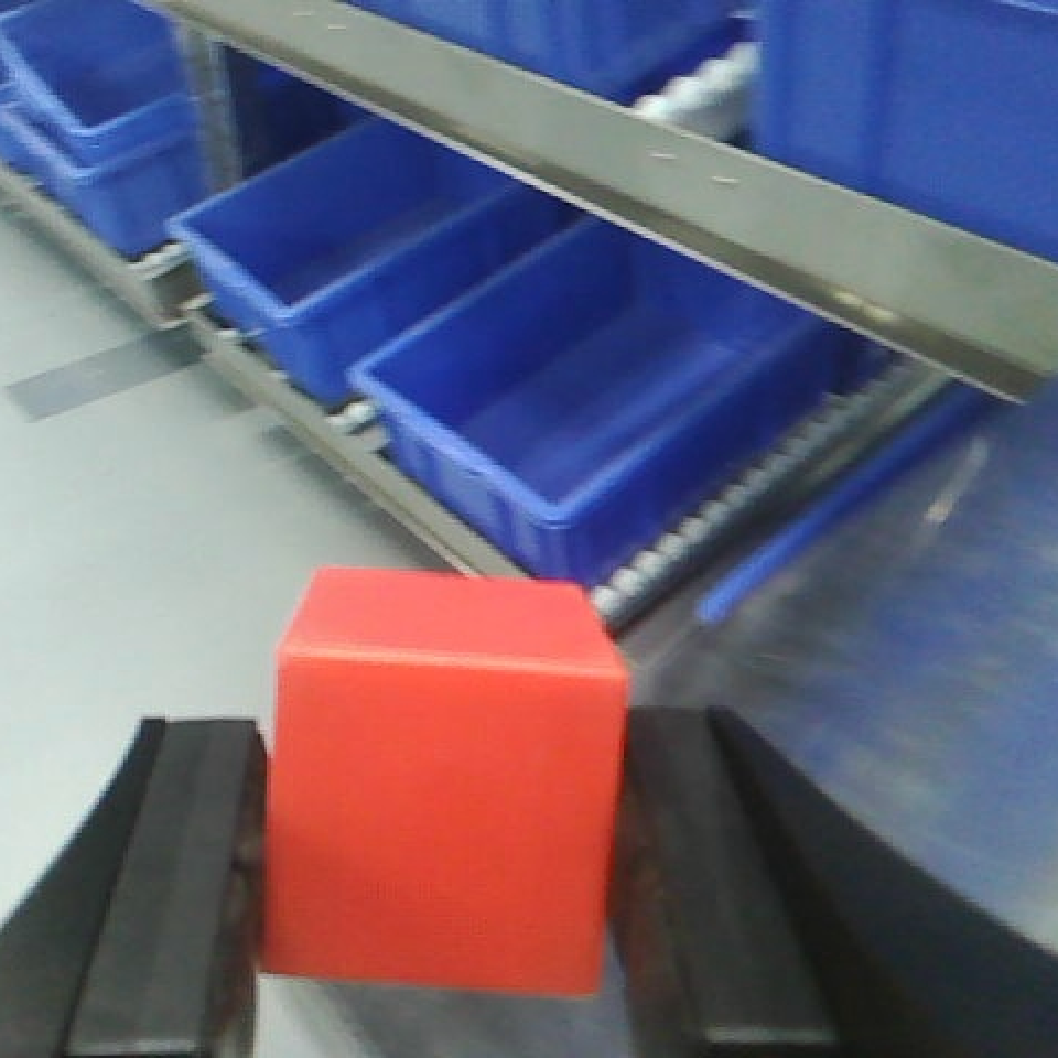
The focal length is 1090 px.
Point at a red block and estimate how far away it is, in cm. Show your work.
Location: (446, 772)
Edge pixels: (272, 767), (615, 794)
Size in the image = sqrt((615 - 272)**2 + (794 - 767)**2) = 344 px
Physical size ~ 3.5 cm
Depth = focal length * physical size / size in the image = 1090 * 3.5 / 344 = 11.1 cm
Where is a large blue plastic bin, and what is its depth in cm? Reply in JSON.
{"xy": [578, 402], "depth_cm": 135.0}
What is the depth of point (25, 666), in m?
1.374
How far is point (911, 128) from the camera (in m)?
0.593
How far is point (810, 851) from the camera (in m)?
0.090
